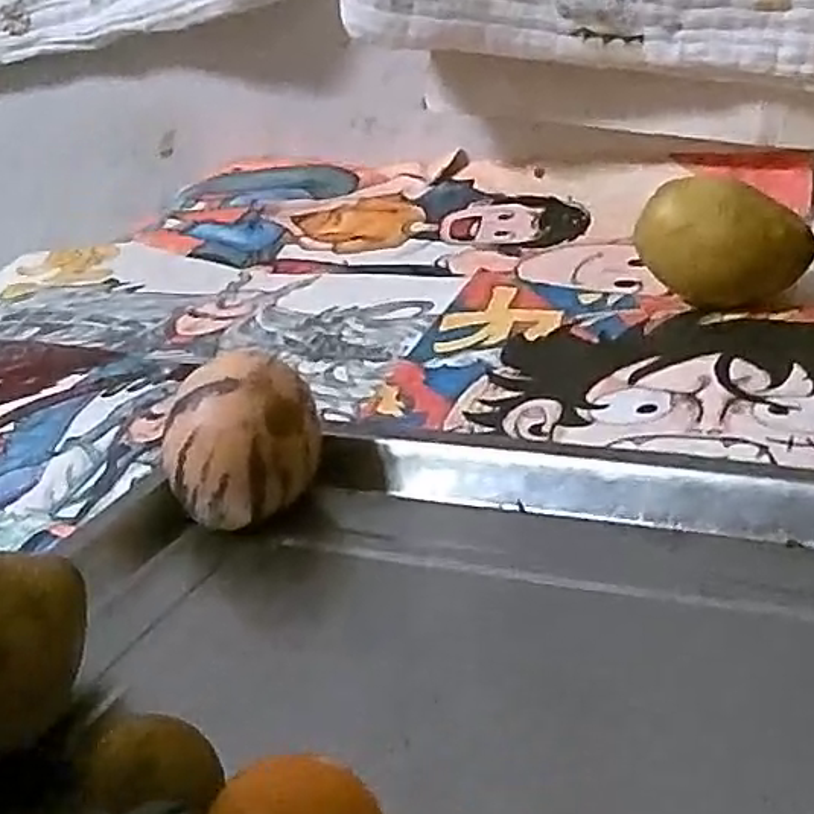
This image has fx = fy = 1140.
Operator: Raising the minimum range of a depth filter until one of the small brown fruit at (151,764) or the striped fruit at (239,464) is dropped, which goes first?
Robot: the small brown fruit
Operator: If y increases upward from the bottom of the image, is the y of the striped fruit at (239,464) minus the y of the small brown fruit at (151,764) positive or negative?
Robot: positive
Operator: To slide the metal tray at (711,647) to the horizontal centre of the photo, which way should it move, left or right?
Robot: left
